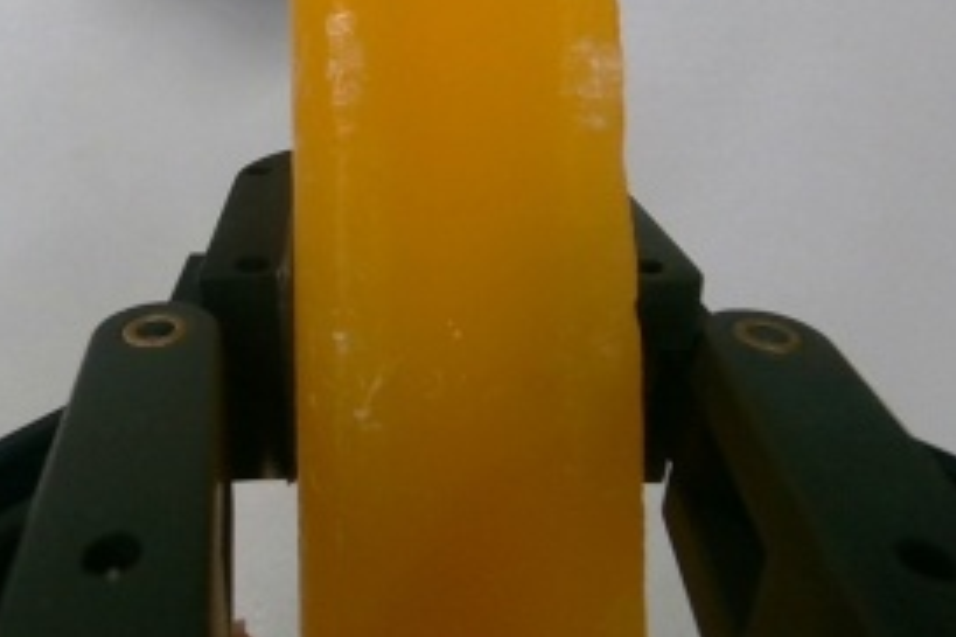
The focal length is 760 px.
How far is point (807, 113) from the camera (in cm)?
23.0
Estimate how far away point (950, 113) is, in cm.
22.8
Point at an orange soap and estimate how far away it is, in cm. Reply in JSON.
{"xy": [467, 344], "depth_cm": 7.4}
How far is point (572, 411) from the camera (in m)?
0.074
